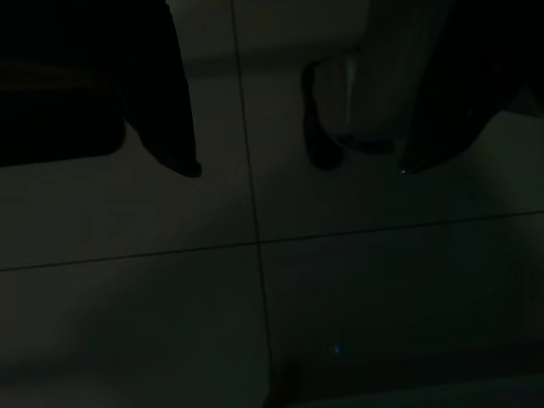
The camera is separated from the point at <287, 377> by 0.599 metres.
From the point at <279, 382> to the point at <239, 82> it is 0.530 metres.
The camera is separated from the point at <279, 382> by 0.580 metres.
The range from the camera to the point at <241, 53> is 0.592 metres.
From where the picture was taken, the point at <239, 82> is about 0.594 metres away.
In camera coordinates, the point at <235, 160> has a depth of 0.600 metres.
